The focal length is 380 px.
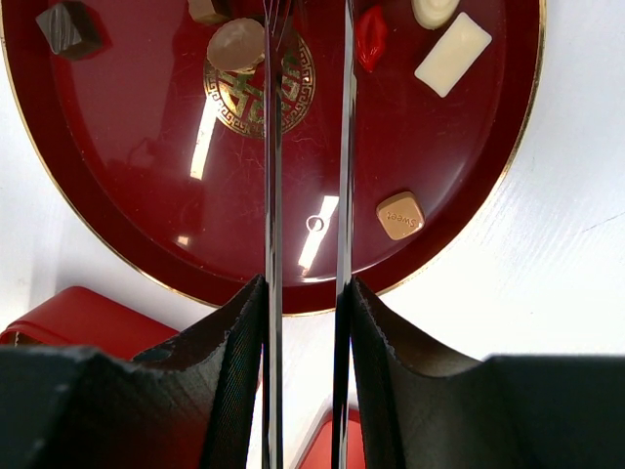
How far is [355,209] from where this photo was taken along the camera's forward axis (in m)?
0.247

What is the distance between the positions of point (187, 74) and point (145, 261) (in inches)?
5.04

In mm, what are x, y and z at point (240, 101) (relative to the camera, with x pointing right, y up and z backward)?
(-45, 82, -235)

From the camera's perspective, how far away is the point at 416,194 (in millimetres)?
238

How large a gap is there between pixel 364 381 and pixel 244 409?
0.029m

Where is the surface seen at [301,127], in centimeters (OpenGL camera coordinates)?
(-0.8, 6.5, -23.5)

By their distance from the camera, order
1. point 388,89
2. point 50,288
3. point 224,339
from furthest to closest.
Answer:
point 50,288 > point 388,89 > point 224,339

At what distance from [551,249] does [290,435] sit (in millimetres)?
255

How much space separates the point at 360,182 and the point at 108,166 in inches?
6.85

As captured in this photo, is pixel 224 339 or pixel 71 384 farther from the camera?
pixel 224 339

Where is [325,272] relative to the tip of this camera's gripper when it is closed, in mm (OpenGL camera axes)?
(11, -8, -116)

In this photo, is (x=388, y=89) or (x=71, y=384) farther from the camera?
(x=388, y=89)

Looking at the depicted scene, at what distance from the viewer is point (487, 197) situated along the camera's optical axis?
0.687ft

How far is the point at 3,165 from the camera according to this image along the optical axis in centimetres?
28.1

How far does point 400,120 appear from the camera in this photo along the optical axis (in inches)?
8.85

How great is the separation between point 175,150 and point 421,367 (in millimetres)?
231

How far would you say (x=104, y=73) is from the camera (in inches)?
9.54

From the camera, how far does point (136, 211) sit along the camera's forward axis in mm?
272

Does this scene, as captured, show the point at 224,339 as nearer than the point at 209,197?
Yes

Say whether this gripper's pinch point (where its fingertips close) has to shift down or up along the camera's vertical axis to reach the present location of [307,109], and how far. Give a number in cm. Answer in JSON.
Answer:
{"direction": "up", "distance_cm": 9.3}

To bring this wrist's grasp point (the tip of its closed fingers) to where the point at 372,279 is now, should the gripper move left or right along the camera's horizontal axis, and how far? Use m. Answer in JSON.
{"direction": "right", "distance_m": 0.041}

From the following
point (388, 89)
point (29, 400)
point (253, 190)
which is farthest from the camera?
point (253, 190)

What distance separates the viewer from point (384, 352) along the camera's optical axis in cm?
7.9

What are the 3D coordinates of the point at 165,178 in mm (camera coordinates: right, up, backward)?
(-101, 38, -261)

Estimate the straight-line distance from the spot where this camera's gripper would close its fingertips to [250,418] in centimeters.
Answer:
6.1

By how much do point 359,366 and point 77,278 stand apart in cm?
29.1

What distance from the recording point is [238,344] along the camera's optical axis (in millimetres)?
88
